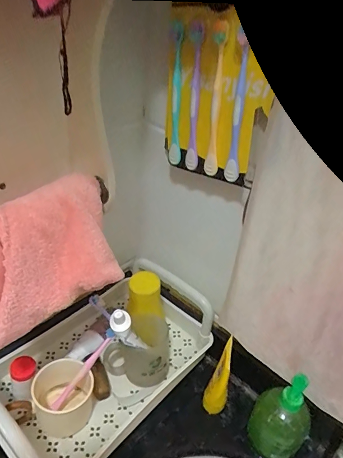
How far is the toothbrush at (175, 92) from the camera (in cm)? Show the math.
Edge pixels: (177, 20), (174, 165)
Actual size across the view ≈ 20.1 cm
Size in the image = √((177 - 174)² + (165 - 20)²) = 145 px
Focal length ≈ 360 px
Distance from the camera = focal length × actual size / size in the image = 360 × 20.1 / 145 = 49.9 cm
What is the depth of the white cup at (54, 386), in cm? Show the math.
Edge pixels: (63, 358), (63, 438)
Actual size across the view ≈ 12.2 cm
Size in the image = 438 - 358 = 80 px
Distance from the camera = focal length × actual size / size in the image = 360 × 12.2 / 80 = 54.9 cm
